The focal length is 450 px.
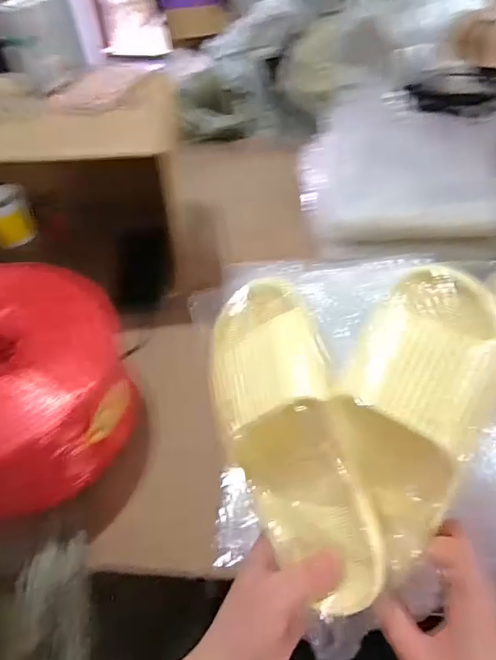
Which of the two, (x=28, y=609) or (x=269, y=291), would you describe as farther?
(x=28, y=609)

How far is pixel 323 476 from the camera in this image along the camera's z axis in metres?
0.349

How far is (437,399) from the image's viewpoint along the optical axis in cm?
30.7

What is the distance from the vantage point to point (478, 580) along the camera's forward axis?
1.113 feet

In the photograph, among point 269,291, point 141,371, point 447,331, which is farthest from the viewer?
point 141,371

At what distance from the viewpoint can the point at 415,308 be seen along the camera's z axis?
0.335 meters

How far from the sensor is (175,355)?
2.078 ft

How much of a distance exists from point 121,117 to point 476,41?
0.566 m

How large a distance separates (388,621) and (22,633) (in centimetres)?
34.3

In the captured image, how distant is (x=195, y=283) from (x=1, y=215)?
1.186ft

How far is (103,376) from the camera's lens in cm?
49.8

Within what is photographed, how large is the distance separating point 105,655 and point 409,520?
0.350 meters

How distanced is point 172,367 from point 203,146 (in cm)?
87.0

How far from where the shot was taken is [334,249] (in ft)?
2.622

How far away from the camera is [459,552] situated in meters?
0.337

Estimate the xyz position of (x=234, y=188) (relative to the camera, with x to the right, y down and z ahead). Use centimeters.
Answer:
(-3.8, -44.7, 138.9)

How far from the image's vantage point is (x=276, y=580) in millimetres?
344

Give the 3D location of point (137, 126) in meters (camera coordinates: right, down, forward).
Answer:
(-0.169, -0.317, 0.698)

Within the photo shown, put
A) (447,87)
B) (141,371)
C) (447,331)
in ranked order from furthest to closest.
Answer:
(447,87)
(141,371)
(447,331)

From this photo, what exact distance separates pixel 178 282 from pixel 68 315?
0.746 feet

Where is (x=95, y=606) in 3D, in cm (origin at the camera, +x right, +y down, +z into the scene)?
(-14.9, 27.3, 47.8)

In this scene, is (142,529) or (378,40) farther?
(378,40)

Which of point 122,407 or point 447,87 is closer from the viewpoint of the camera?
point 122,407
